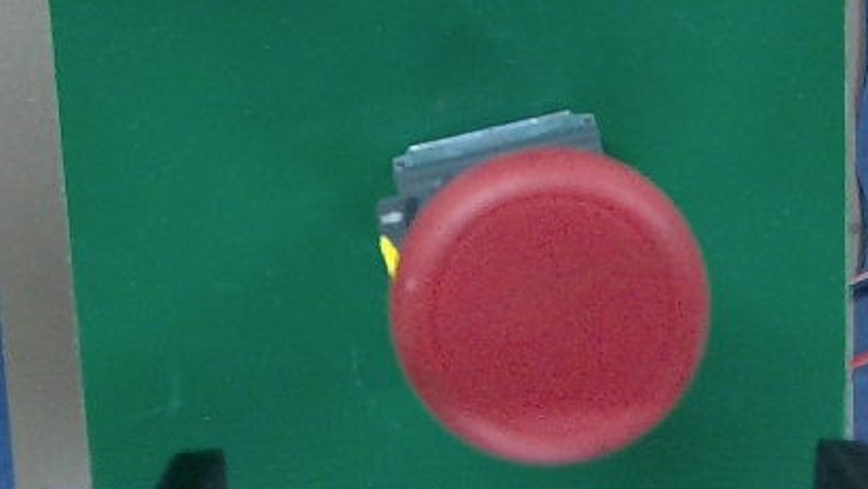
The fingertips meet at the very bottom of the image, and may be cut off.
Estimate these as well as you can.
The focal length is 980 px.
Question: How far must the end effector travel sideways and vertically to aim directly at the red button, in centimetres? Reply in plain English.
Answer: 0.4 centimetres right and 3.5 centimetres up to line up with the red button.

